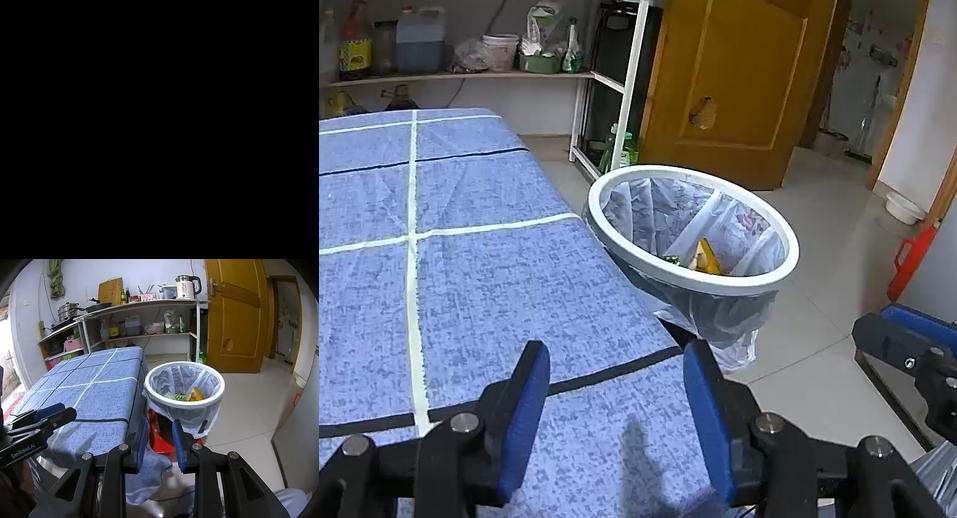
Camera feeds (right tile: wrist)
How far would I have to move to get from the bin at column 696, row 283 to the yellow wrapper at column 706, row 256 in a straight line? Tell me briefly.
=> Around 0.167m, point to point.
Say the depth of the bin at column 696, row 283. Tell me briefly.
=> 0.320m or so.
Give me the range from the camera to the yellow wrapper at column 706, row 256. Tell me briefly.
=> Close to 0.480m.
I need to know: is the spot at column 597, row 84 nearer the camera than the spot at column 626, row 76 is?
=> nope
Please give distance of the spot at column 626, row 76 from the spot at column 838, row 31. Answer in a sentence.
=> That's roughly 2.362m.
Estimate depth: the spot at column 388, row 132. Tell me briefly.
=> About 0.414m from the camera.
